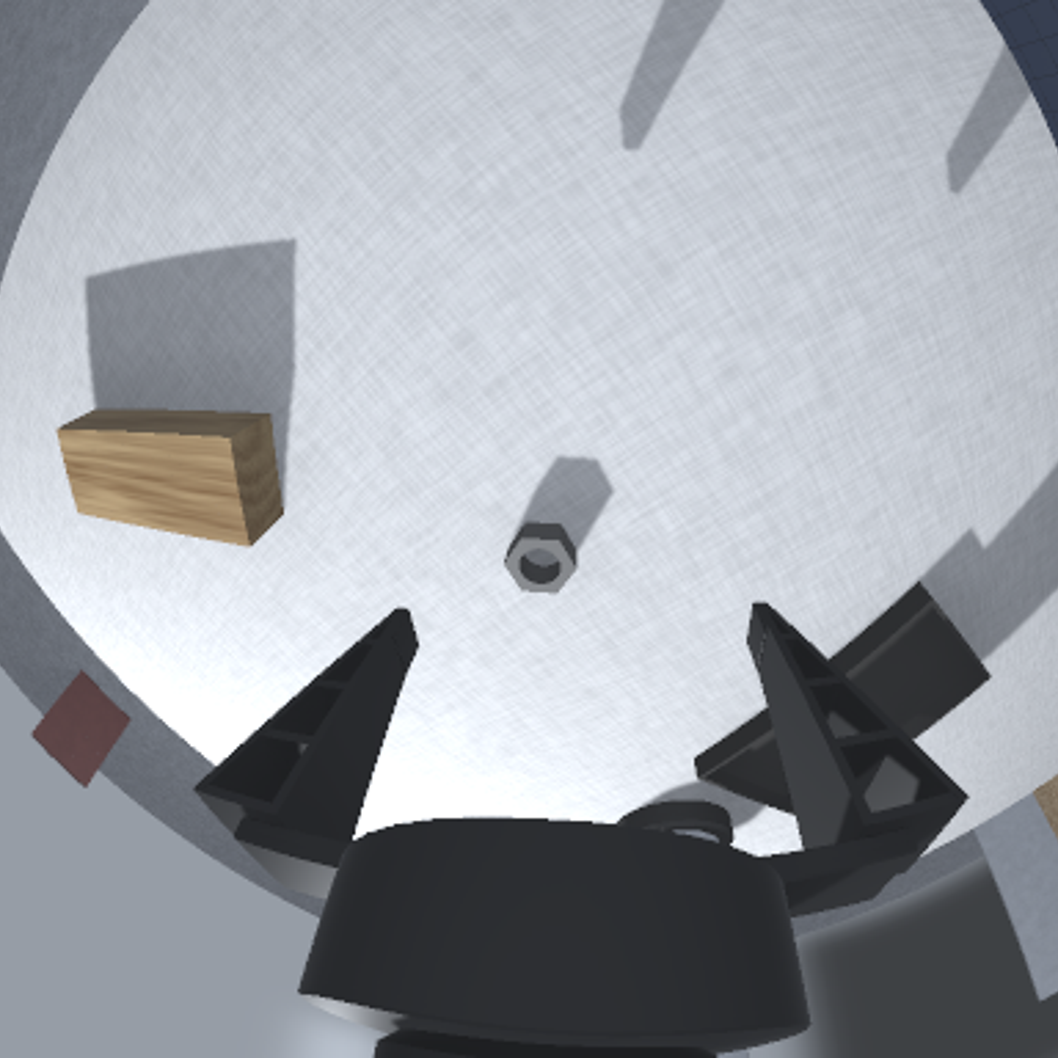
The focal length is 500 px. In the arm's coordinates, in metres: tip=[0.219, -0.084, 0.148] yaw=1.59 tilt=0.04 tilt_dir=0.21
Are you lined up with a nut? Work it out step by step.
Nut: pixel (533, 571)
Going straight down, the gripper lands at: (583, 524)
Error right in the image ≈ -0.022 m
Error up in the image ≈ -0.018 m
Image right, in the arm's axes = (cos(yaw), sin(yaw)) = (cos(1.59), sin(1.59)) = (-0.019, 1.000)
Image up, in the arm's axes = (-sin(yaw), cos(yaw)) = (-1.000, -0.019)
Move = error right * image right + error up * image up = -0.022 * (-0.019, 1.000) + (-0.018) * (-1.000, -0.019) = (0.018, -0.022) m
Goal = tip + move = (0.219, -0.084) + (0.018, -0.022) = (0.237, -0.106) m
Distance to move = sqrt(0.018^2 + (-0.022)^2) = 0.028 m
Lined up (within 0.02 m)? 0.028 >= 0.02, so no
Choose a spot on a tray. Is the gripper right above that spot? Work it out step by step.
Tray: pixel (891, 679)
Going straight down, the gripper lands at: (583, 524)
Error right in the image ≈ 0.175 m
Error up in the image ≈ -0.107 m
Image right, in the arm's axes = (cos(yaw), sin(yaw)) = (cos(1.59), sin(1.59)) = (-0.019, 1.000)
Image up, in the arm's axes = (-sin(yaw), cos(yaw)) = (-1.000, -0.019)
Move = error right * image right + error up * image up = 0.175 * (-0.019, 1.000) + (-0.107) * (-1.000, -0.019) = (0.104, 0.177) m
Goal = tip + move = (0.219, -0.084) + (0.104, 0.177) = (0.323, 0.093) m
Distance to move = sqrt(0.104^2 + 0.177^2) = 0.205 m
Lined up (within 0.02 m)? 0.205 >= 0.02, so no
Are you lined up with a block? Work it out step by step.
Block: pixel (174, 472)
Going straight down, the gripper lands at: (583, 524)
Error right in the image ≈ -0.172 m
Error up in the image ≈ 0.049 m
Image right, in the arm's axes = (cos(yaw), sin(yaw)) = (cos(1.59), sin(1.59)) = (-0.019, 1.000)
Image up, in the arm's axes = (-sin(yaw), cos(yaw)) = (-1.000, -0.019)
Move = error right * image right + error up * image up = -0.172 * (-0.019, 1.000) + 0.049 * (-1.000, -0.019) = (-0.046, -0.173) m
Goal = tip + move = (0.219, -0.084) + (-0.046, -0.173) = (0.173, -0.257) m
Distance to move = sqrt((-0.046)^2 + (-0.173)^2) = 0.179 m
Lined up (within 0.02 m)? 0.179 >= 0.02, so no
